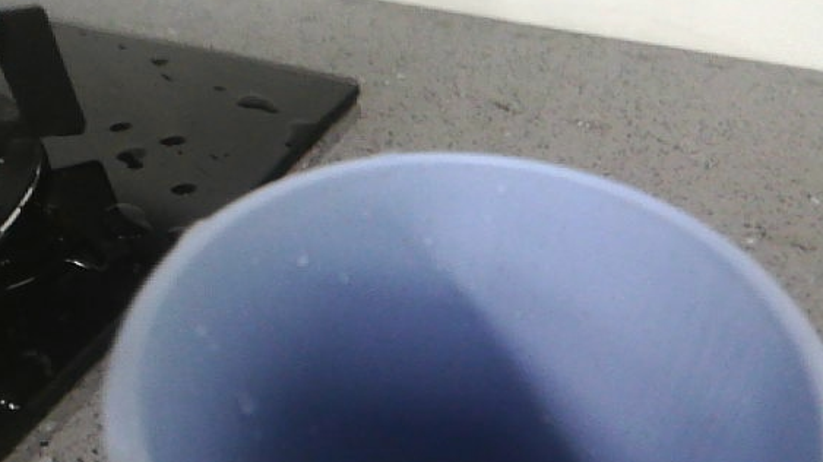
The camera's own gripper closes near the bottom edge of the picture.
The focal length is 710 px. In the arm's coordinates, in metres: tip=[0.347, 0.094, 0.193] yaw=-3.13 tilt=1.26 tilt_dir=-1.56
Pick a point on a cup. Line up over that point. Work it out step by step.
Cup: at (429, 389)
Going straight down, the gripper lands at: (470, 452)
Offset right in the picture ≈ -0.006 m
Offset up in the picture ≈ 0.004 m
Picture right, in the arm's axes = (cos(yaw), sin(yaw)) = (cos(-3.13), sin(-3.13)) = (-1.000, -0.012)
Picture up, in the arm's axes = (-sin(yaw), cos(yaw)) = (0.012, -1.000)
Move = offset right × picture right + offset up × picture up = -0.006 × (-1.000, -0.012) + 0.004 × (0.012, -1.000) = (0.006, -0.004) m
Goal = tip + move = (0.347, 0.094) + (0.006, -0.004) = (0.353, 0.090) m
Length of the move = √(0.006² + (-0.004)²) = 0.007 m
Lined up to begin with (within 0.02 m)? 0.007 < 0.02, so yes
